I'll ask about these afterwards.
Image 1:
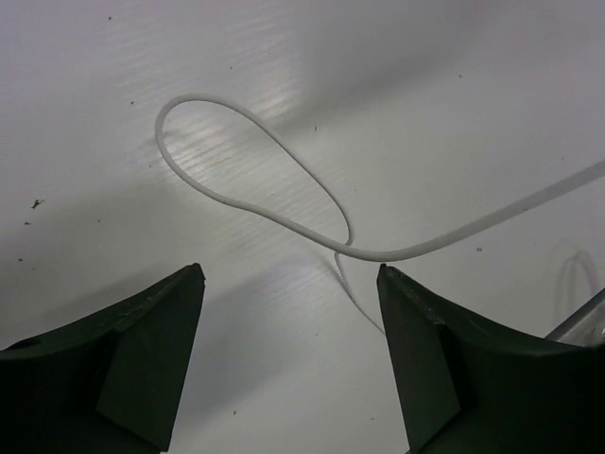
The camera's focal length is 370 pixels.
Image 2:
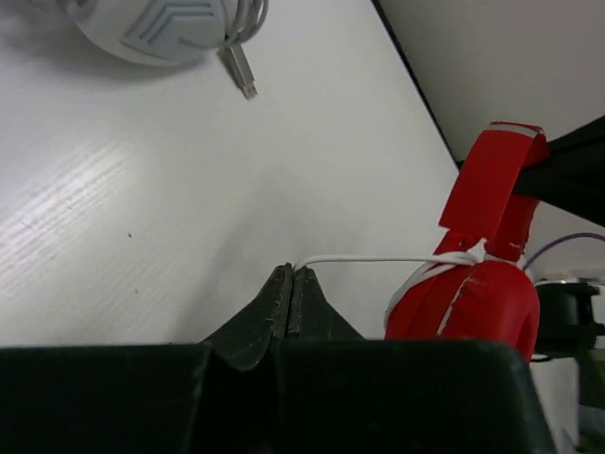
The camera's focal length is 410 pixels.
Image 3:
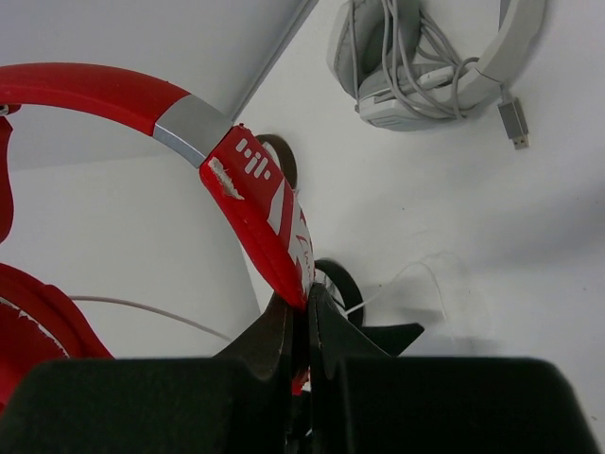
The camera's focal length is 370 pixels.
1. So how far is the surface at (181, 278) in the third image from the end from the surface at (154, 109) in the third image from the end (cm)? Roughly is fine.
approx. 11 centimeters
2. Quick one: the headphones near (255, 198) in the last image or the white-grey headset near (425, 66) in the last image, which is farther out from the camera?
the white-grey headset
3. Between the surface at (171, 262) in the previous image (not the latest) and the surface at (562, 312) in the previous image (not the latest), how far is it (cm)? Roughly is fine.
approx. 44 centimeters
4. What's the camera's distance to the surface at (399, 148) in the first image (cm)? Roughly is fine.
approx. 25 centimeters
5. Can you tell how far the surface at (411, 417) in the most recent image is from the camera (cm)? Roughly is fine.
approx. 3 centimeters
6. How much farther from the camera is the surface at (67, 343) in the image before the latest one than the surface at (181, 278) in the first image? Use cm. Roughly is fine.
10 centimeters
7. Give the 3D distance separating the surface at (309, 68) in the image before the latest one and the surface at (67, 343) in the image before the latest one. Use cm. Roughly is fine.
approx. 34 centimeters
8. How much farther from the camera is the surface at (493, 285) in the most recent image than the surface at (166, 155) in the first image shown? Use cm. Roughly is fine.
21 centimeters
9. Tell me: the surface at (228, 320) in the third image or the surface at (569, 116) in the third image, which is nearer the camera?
the surface at (569, 116) in the third image
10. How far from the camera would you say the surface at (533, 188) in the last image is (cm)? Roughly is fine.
approx. 35 centimeters
